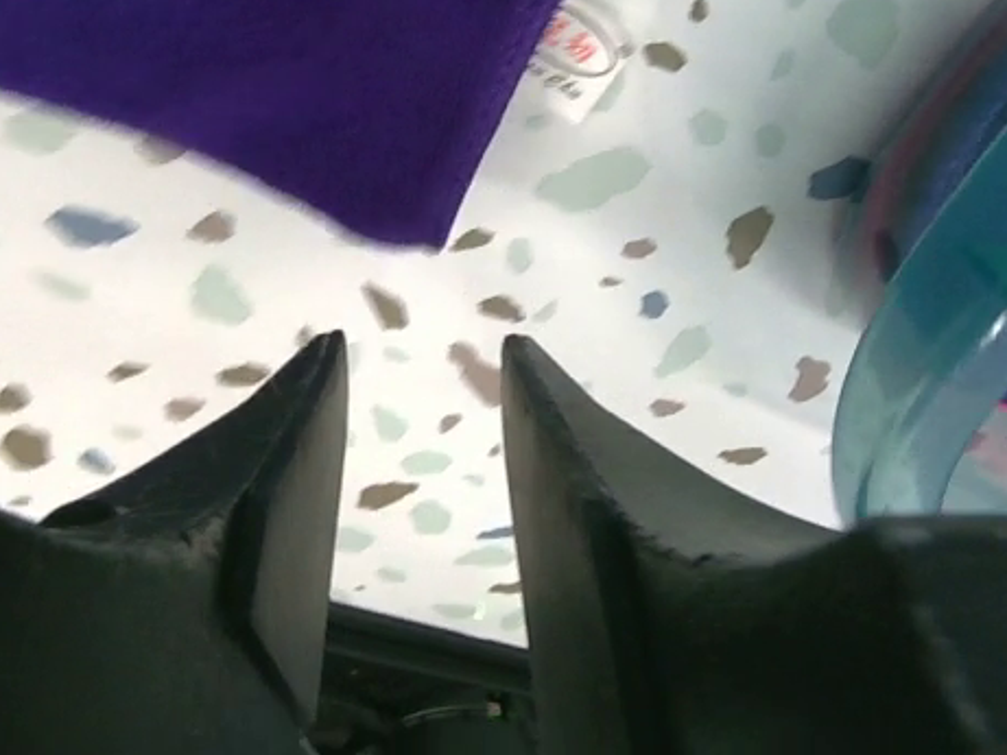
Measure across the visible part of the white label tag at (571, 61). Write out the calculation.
Real size ≈ 1.8 cm
Endpoints: (545, 94), (597, 32)
Size in the image = sqrt((597 - 545)^2 + (94 - 32)^2) = 81 px
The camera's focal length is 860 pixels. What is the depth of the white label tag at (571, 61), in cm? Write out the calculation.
Depth = focal length * real size / size in the image = 860 * 1.8 / 81 = 19.1 cm
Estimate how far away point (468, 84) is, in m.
0.180
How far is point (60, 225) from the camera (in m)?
0.211
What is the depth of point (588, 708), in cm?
7.4
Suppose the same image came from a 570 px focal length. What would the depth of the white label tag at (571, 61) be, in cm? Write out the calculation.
Depth = focal length * real size / size in the image = 570 * 1.8 / 81 = 12.7 cm
